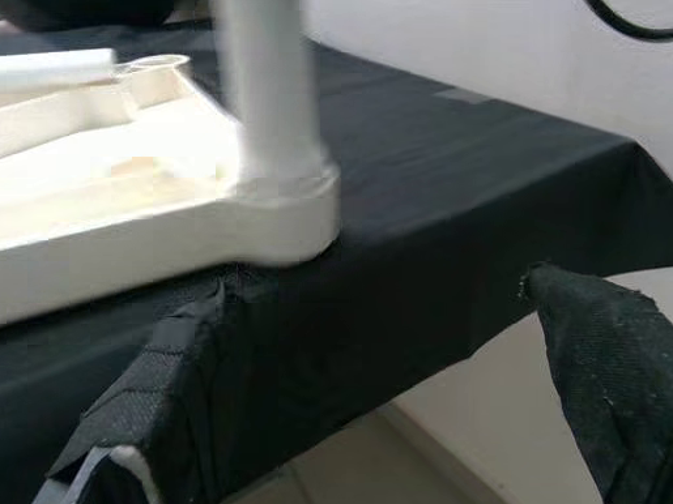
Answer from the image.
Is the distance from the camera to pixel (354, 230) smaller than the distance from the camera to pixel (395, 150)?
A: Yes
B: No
A

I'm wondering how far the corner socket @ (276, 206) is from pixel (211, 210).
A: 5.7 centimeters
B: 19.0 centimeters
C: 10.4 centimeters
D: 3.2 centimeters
D

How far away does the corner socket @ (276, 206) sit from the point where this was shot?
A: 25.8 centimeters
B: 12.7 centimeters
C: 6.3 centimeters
A

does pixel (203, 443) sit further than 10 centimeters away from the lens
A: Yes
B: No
B

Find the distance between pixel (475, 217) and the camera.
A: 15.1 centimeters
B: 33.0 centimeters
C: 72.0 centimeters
B

